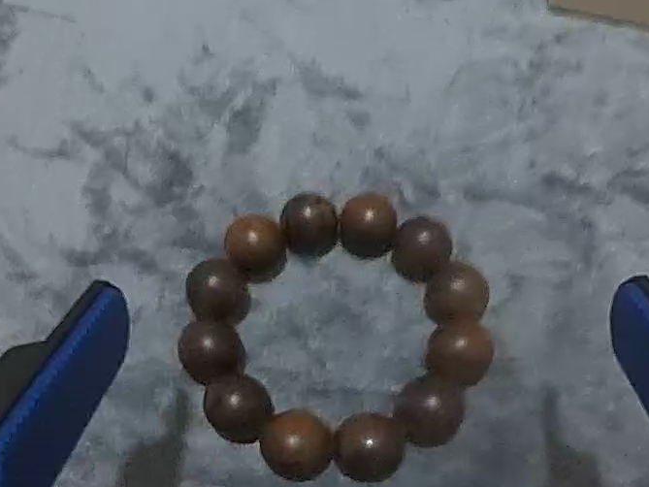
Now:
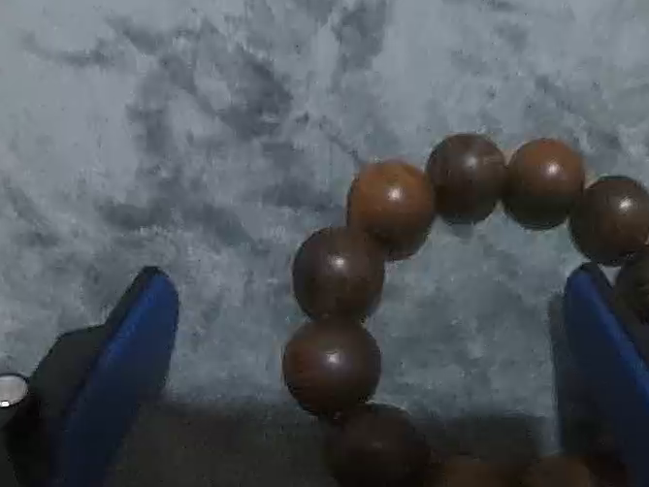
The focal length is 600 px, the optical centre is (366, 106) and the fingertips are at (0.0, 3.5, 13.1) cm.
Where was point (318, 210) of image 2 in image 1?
[208, 250]
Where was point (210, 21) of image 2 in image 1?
[139, 123]
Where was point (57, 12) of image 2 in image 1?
[31, 119]
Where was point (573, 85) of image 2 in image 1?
[403, 152]
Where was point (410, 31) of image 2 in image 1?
[281, 121]
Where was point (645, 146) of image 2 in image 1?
[461, 193]
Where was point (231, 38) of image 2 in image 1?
[153, 134]
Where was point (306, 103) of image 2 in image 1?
[202, 178]
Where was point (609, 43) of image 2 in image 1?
[438, 116]
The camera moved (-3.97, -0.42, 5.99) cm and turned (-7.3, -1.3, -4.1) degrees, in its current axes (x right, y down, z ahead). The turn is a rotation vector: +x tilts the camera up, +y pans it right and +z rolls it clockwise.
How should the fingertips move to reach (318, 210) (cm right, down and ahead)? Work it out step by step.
In image 1: (208, 250)
Lens distortion: too large to triangulate
Depth ≈ 13.5 cm
Right of the camera = (x − centre x) × depth / focal length = (318 − 366) × 13.5 / 600 = -1.1 cm
Down from the camera = (y − centre y) × depth / focal length = (210 − 106) × 13.5 / 600 = 2.3 cm
Offset = (right, down, depth) − fingertips = (-1.1, 2.3, 13.5) − (0.0, 3.5, 13.1) = (-1.1, -1.2, 0.4) cm
Between the fingers? maybe
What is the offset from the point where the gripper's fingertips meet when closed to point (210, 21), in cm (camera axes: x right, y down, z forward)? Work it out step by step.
In image 1: (139, 123)
Lens distortion: too large to triangulate
Depth ≈ 16.8 cm
Right of the camera ≈ -4.5 cm
Down from the camera ≈ -2.5 cm
Offset = (right, down, depth) − fingertips = (-4.5, -2.5, 16.8) − (0.0, 3.5, 13.1) = (-4.5, -6.0, 3.7) cm
Between the fingers? no
